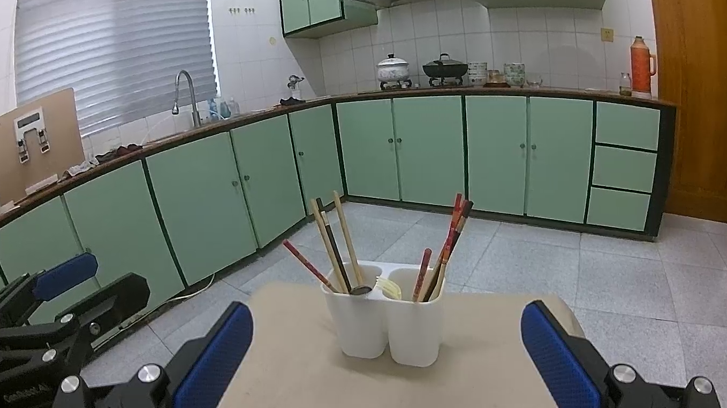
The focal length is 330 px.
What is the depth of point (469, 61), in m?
2.10
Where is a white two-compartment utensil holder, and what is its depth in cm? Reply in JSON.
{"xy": [373, 319], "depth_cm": 40.1}
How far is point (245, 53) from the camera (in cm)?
205.3
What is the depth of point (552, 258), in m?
1.47
